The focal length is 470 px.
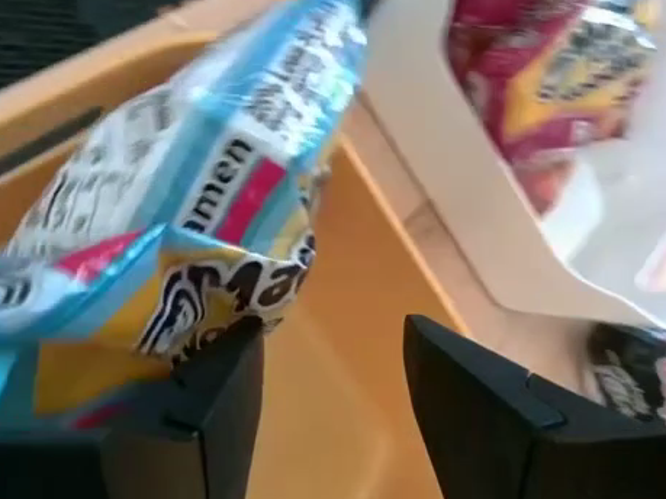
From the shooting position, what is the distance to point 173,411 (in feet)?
0.199

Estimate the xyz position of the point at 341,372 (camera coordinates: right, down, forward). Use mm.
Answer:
(3, 55, 213)

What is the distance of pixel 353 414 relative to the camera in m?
0.217

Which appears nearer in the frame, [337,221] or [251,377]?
[251,377]

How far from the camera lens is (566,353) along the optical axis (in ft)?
0.975

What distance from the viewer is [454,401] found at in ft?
0.267

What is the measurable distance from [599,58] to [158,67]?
187 millimetres

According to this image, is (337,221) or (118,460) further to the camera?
(337,221)

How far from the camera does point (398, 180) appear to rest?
253mm

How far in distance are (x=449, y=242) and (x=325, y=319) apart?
0.097 meters

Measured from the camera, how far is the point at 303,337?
0.210 metres

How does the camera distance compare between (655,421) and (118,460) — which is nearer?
(118,460)

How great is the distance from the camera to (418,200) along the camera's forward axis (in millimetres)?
258

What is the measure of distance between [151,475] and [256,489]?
0.170 m

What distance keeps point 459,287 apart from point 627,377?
0.346ft

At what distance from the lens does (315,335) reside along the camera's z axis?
0.690ft

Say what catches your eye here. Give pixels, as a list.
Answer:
- yellow-and-blue noodle packet (157, 237)

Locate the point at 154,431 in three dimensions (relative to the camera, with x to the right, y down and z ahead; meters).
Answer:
(-0.022, 0.022, 0.055)
